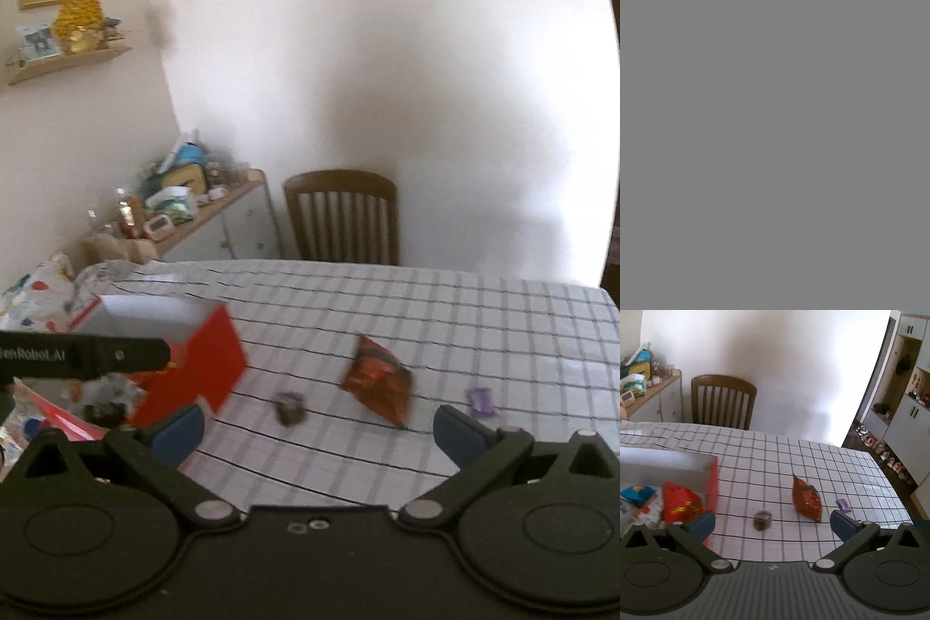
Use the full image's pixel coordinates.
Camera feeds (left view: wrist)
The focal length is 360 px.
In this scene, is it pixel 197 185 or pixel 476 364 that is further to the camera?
pixel 197 185

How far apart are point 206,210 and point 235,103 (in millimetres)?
449

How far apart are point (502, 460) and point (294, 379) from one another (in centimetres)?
37.4

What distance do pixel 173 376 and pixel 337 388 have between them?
0.612ft

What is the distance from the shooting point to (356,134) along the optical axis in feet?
3.436

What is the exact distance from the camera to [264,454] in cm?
34.9

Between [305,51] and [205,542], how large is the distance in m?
1.230

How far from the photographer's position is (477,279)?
531mm

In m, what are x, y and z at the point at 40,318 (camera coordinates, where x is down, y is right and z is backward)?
(0.012, -0.562, -0.584)

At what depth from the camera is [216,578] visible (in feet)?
0.127

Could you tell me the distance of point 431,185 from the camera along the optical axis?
1055 mm

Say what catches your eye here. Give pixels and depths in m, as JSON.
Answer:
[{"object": "small purple wrapped sweet", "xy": [479, 402], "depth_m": 0.338}, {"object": "red-and-white box", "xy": [214, 367], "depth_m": 0.397}, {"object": "small dark round snack", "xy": [289, 409], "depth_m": 0.365}, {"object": "orange-red snack bag", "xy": [377, 382], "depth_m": 0.331}]

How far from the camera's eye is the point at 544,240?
990 mm

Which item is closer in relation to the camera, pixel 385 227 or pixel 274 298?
pixel 274 298

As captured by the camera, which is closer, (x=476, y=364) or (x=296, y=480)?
(x=296, y=480)

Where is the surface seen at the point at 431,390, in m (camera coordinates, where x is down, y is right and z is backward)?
(0.090, 0.137, -0.375)

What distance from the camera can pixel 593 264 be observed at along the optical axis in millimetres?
949

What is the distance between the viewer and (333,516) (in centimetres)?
5.4
